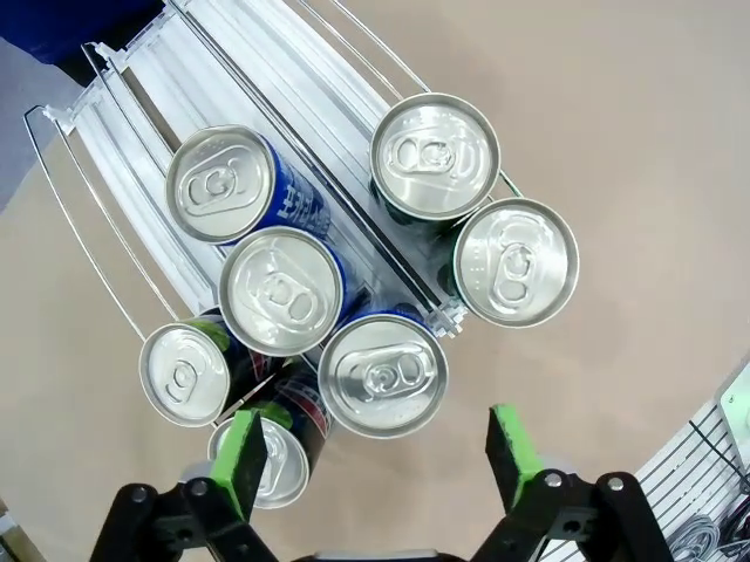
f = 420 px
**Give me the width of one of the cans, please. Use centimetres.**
5.1

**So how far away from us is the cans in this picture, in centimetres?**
16.5

